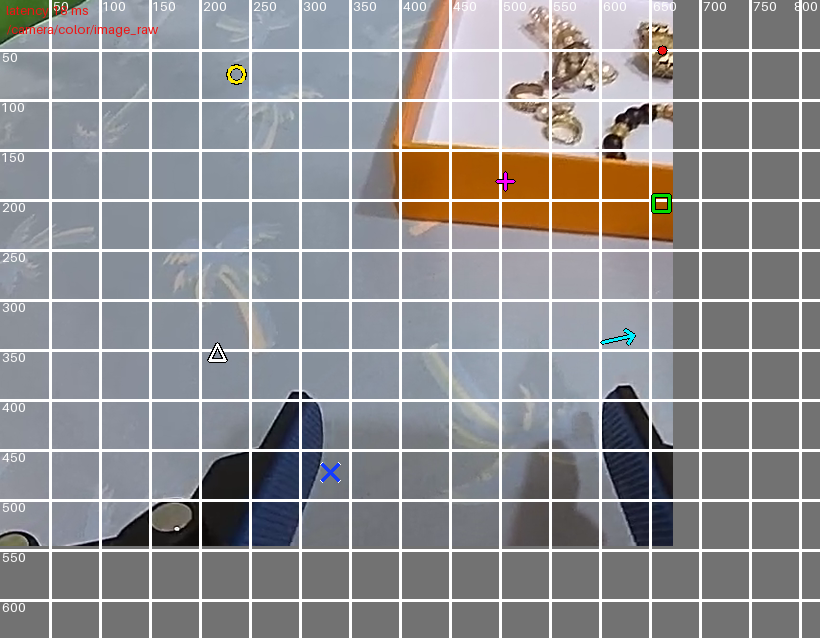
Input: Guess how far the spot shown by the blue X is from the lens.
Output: about 13.9 centimetres
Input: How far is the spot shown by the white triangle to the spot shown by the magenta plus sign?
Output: about 10.0 centimetres
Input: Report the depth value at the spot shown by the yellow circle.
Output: about 27.9 centimetres
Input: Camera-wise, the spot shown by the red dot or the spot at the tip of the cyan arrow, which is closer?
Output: the spot at the tip of the cyan arrow
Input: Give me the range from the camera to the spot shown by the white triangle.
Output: about 16.9 centimetres
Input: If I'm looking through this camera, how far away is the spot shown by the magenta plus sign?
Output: about 17.2 centimetres
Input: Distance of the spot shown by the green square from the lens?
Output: about 16.1 centimetres
